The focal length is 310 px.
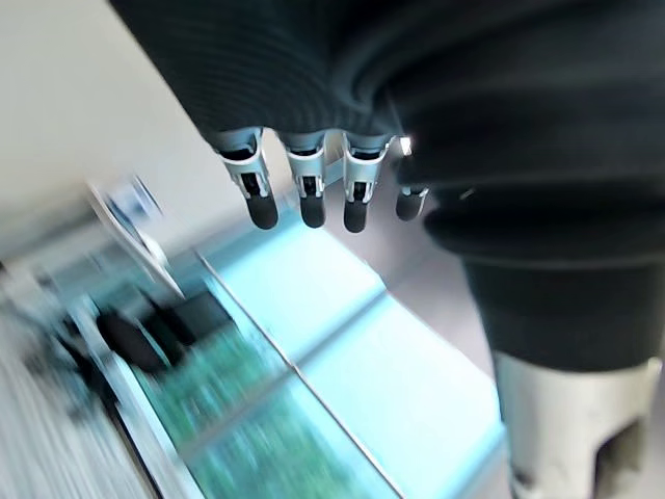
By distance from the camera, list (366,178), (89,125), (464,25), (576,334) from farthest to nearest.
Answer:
(89,125), (366,178), (576,334), (464,25)

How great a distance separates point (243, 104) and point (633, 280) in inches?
3.70

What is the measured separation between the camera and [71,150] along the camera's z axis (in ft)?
4.024

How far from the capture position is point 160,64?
0.238 feet

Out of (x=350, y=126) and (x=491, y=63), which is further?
(x=350, y=126)

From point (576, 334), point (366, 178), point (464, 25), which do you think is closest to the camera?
point (464, 25)

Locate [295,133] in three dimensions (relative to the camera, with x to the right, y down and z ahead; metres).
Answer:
(-0.012, -0.034, 0.085)

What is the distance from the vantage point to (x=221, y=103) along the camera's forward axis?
0.079 m

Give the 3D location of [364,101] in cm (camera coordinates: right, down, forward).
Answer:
(0.5, -3.4, 6.7)

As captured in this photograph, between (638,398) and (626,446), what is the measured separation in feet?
0.046

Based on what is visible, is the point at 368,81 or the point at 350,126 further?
the point at 350,126

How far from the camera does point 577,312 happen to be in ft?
0.225

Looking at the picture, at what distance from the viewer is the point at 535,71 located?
0.048 meters

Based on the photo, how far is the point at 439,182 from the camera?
65 mm

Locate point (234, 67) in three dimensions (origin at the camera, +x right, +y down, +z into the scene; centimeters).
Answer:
(-2.3, -4.2, 6.9)

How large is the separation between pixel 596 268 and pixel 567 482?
0.063 m

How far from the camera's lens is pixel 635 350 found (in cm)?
6.9

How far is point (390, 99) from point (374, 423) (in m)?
1.898

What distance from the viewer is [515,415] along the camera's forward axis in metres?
0.088

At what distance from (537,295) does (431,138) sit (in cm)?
4.2

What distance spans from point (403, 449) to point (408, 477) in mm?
122

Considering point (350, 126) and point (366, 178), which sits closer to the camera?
point (350, 126)

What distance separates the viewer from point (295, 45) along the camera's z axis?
6.2cm
